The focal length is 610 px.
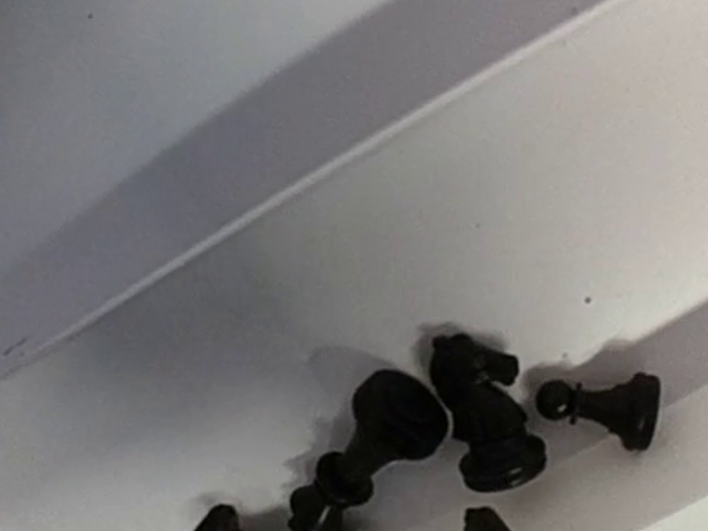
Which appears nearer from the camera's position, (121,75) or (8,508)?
(121,75)

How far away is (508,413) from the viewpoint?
114mm

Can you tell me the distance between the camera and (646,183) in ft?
0.354

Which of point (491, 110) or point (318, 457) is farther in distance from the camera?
point (318, 457)

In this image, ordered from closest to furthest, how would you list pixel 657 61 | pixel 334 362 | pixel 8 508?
pixel 657 61, pixel 334 362, pixel 8 508

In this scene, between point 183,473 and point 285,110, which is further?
point 183,473

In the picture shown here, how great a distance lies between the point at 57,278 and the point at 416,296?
3.30 inches

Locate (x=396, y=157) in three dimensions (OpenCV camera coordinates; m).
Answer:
(0.008, -0.020, 0.115)

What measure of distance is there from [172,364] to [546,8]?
0.356ft

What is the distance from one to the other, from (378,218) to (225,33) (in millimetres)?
48

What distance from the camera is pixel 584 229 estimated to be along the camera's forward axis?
0.112 meters

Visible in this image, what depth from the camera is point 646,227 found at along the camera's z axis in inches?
4.33

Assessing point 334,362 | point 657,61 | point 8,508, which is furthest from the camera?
point 8,508

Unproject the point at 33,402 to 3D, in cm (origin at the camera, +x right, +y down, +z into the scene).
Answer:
(-8.4, 3.7, 14.5)

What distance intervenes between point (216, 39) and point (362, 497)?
9.8 cm

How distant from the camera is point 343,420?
0.427 ft

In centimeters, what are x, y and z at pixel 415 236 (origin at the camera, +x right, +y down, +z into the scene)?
(1.2, -0.6, 11.8)

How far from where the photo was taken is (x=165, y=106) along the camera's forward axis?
4.72 inches

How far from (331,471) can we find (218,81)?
8.3 cm

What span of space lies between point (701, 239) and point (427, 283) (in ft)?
0.184

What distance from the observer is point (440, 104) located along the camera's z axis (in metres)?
0.108

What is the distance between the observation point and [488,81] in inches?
4.26

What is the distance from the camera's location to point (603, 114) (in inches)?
4.19
